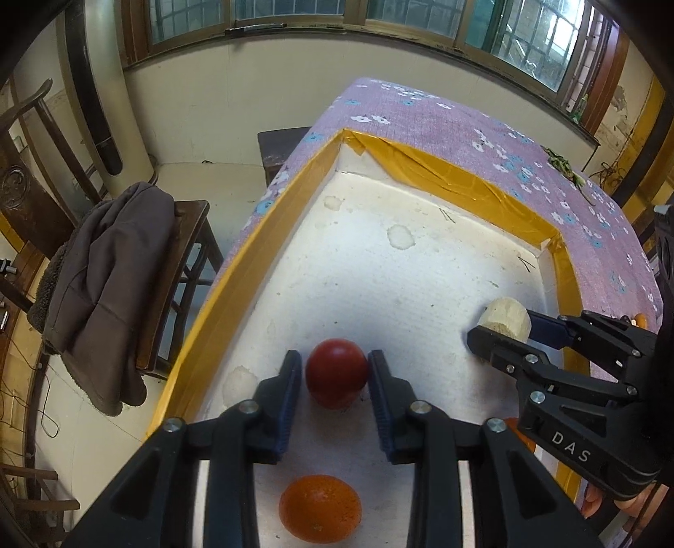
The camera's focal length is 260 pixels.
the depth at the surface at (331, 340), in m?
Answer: Roughly 0.113 m
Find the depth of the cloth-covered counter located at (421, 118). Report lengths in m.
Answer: Roughly 0.319 m
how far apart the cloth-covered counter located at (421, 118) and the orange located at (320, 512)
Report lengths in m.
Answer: Roughly 0.451 m
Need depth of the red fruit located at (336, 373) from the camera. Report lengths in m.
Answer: Roughly 0.103 m
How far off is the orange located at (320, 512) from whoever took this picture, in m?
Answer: Roughly 0.072 m
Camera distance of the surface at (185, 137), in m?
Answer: Roughly 1.237 m
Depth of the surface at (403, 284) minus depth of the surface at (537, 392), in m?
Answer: Roughly 0.088 m
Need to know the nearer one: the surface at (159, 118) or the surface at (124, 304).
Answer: The surface at (124, 304)
